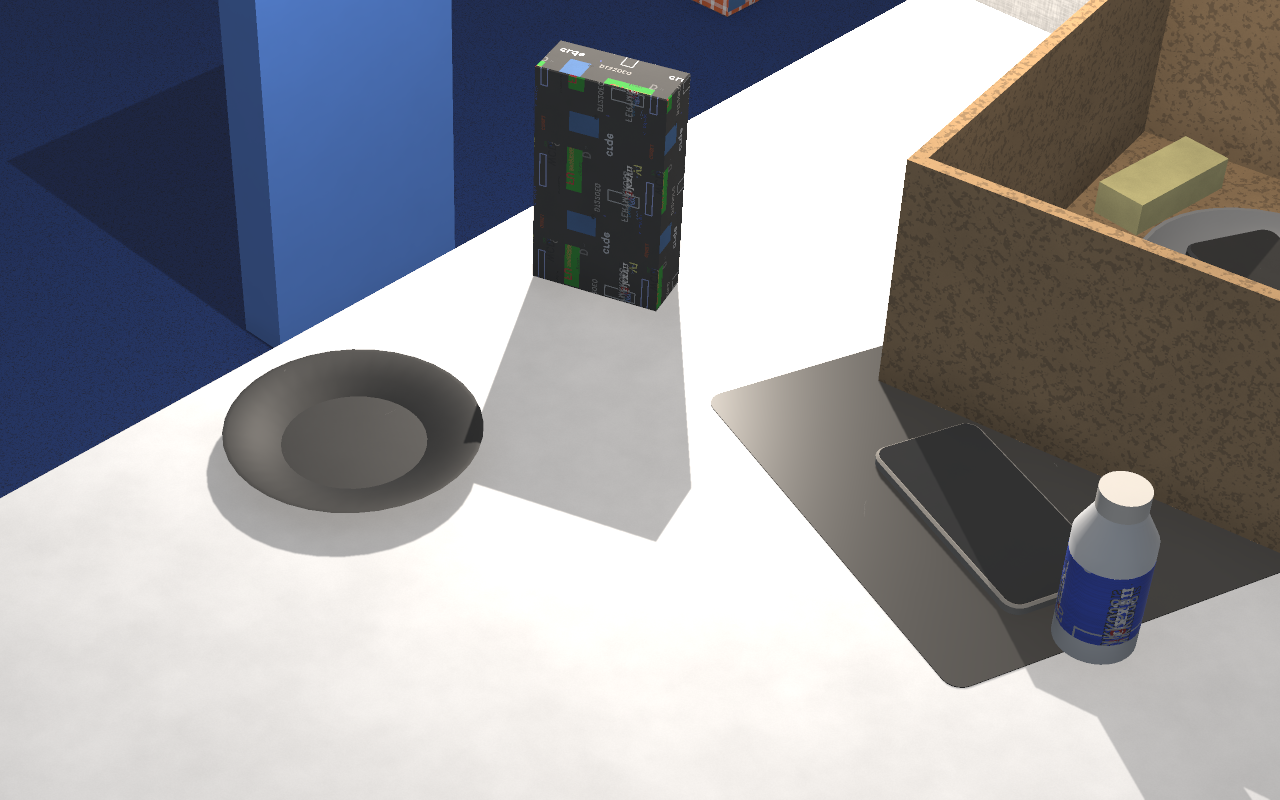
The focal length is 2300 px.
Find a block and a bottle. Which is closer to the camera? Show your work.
Block: pixel (1160, 185), depth ≈ 164.3 cm
Bottle: pixel (1107, 572), depth ≈ 125.6 cm
Depths: 125.6 < 164.3
Answer: bottle
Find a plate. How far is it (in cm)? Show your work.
Position in the image: (352, 431)
Edges: (222, 431), (482, 431)
Apparent size = 482 - 222 = 260 px
Physical size ≈ 15.9 cm
Depth = focal length · physical size / apparent size = 2300 · 15.9 / 260 = 140.7 cm
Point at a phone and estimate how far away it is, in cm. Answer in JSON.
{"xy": [983, 513], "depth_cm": 138.5}
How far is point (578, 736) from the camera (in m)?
1.241
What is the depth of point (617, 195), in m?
1.505
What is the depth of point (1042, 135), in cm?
155.5
